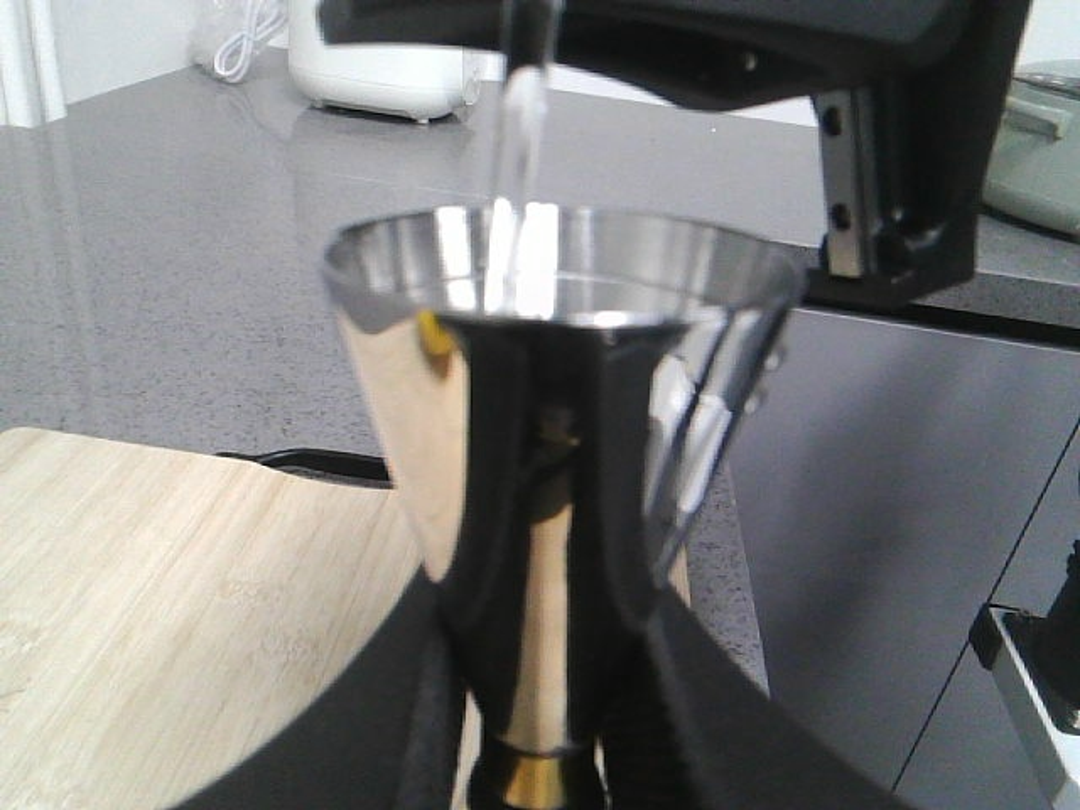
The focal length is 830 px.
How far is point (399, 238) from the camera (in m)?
0.095
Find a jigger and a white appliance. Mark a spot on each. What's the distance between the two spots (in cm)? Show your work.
Jigger: at (557, 397), depth ≈ 6.4 cm
White appliance: at (422, 83), depth ≈ 90.9 cm
Offset across the image ≈ 34.1 cm
Depth offset = 90.9 − 6.4 = 84.5 cm
Straight-line distance = √(offset across the image² + depth offset²) = √(34.1² + 84.5²) = 91.1 cm
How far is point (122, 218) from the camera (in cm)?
60.1
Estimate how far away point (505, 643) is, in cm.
8.4
